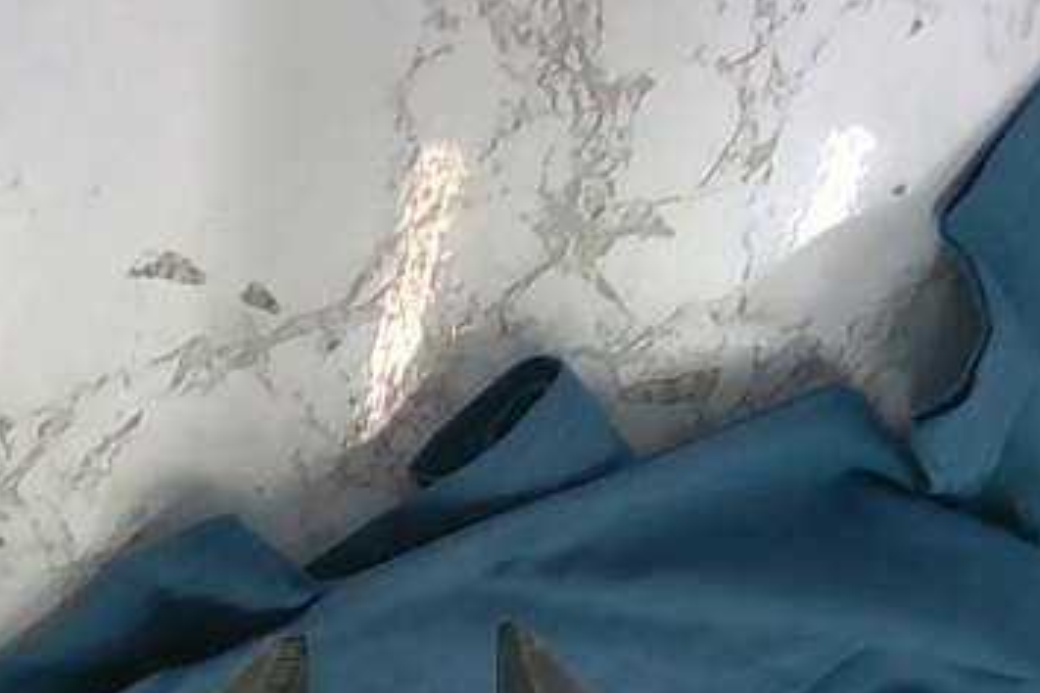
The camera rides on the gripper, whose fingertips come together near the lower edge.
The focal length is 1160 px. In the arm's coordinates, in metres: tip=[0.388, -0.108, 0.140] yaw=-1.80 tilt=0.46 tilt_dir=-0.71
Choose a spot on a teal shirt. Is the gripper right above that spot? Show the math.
Teal shirt: at (777, 635)
Spot straight below the gripper: (274, 347)
Gap right in the image: about 0.122 m
Gap up in the image: about -0.078 m
Image right, in the arm's axes = (cos(yaw), sin(yaw)) = (cos(-1.80), sin(-1.80)) = (-0.227, -0.974)
Image up, in the arm's axes = (-sin(yaw), cos(yaw)) = (0.974, -0.227)
Move = gap right * image right + gap up * image up = 0.122 * (-0.227, -0.974) + (-0.078) * (0.974, -0.227) = (-0.104, -0.101) m
New position = tip + move = (0.388, -0.108) + (-0.104, -0.101) = (0.284, -0.209) m
Length of the move = sqrt((-0.104)^2 + (-0.101)^2) = 0.145 m
Lined up (within 0.02 m)? 0.145 >= 0.02, so no
